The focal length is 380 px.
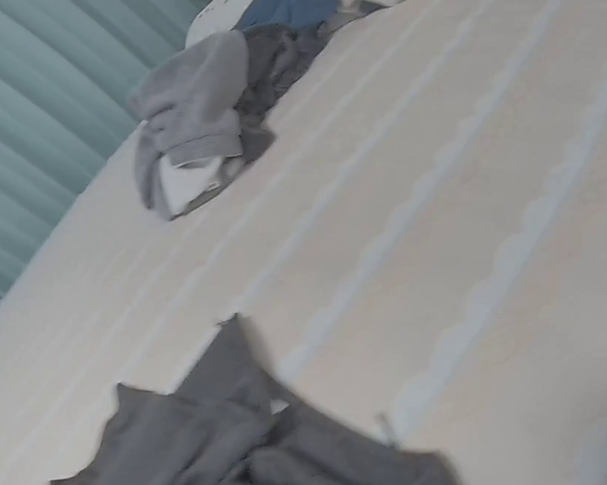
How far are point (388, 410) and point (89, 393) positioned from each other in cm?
31.6

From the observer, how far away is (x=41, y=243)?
136.2cm

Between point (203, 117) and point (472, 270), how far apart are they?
1.014 feet

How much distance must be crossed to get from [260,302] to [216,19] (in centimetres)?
84.7

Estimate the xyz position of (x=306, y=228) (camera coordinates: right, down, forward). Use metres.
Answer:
(0.002, -0.011, 0.307)

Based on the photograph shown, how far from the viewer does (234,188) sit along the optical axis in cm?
42.6

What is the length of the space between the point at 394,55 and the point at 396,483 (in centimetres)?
40.9

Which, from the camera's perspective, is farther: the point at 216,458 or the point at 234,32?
the point at 234,32

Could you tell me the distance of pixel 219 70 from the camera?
0.443 meters

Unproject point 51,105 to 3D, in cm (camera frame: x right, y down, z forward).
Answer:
(-89.9, -58.3, 125.8)

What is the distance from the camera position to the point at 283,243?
1.016ft

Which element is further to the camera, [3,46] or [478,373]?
[3,46]

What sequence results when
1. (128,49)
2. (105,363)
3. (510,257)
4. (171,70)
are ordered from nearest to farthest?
1. (510,257)
2. (105,363)
3. (171,70)
4. (128,49)

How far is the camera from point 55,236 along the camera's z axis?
1.041 metres

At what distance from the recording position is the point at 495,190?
23.1cm

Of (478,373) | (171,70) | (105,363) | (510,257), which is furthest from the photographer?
(171,70)

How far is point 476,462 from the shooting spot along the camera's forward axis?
0.459 feet

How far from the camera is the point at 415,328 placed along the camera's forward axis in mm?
200

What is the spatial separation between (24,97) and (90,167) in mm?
379

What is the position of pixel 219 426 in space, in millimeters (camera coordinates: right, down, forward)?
(-42, 98, 187)

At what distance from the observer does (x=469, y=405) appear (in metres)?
0.158

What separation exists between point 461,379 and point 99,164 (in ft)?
5.230

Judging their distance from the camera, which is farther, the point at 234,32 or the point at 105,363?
the point at 234,32
